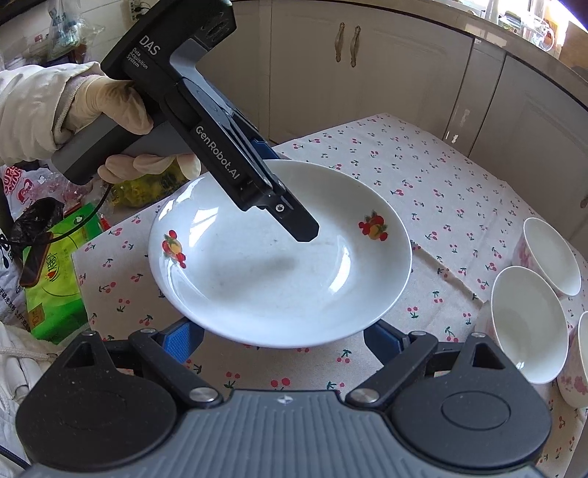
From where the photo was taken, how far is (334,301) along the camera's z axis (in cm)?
14.6

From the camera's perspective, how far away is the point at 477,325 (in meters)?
0.19

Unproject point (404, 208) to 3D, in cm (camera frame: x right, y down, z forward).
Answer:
(14.1, -5.2, 29.9)

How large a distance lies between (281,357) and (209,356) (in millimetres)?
54

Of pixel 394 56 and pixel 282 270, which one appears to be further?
pixel 394 56

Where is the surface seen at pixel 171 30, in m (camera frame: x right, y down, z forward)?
(-0.063, -0.123, 0.104)

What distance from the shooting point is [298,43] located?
76.9 cm

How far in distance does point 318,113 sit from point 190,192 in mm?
898

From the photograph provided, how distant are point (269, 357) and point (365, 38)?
0.84 m

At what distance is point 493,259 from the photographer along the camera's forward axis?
0.831 feet

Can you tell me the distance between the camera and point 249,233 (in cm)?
17.1

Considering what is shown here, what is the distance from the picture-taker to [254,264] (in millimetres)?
159

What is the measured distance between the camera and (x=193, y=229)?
16.3 cm

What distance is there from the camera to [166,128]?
16.3 cm

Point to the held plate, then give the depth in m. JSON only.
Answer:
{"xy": [279, 264], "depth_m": 0.160}

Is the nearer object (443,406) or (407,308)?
(443,406)

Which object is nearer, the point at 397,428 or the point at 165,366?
the point at 397,428

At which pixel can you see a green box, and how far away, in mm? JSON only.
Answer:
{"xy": [55, 272], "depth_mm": 465}

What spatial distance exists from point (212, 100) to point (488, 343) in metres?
0.18
